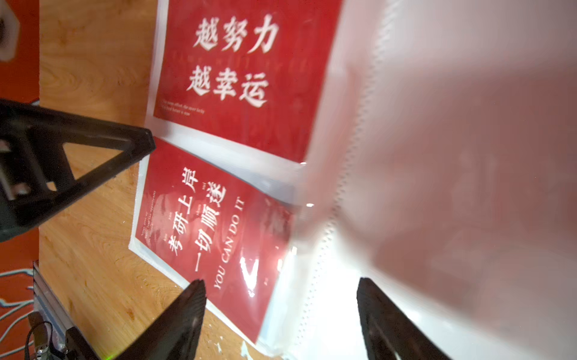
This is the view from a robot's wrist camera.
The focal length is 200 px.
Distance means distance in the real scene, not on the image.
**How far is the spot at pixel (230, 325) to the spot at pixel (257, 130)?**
14.9 cm

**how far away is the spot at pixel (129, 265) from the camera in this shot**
25.1 cm

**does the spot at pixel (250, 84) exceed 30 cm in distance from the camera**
no

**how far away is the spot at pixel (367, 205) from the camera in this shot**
11.8 cm

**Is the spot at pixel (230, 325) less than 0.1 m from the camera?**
no

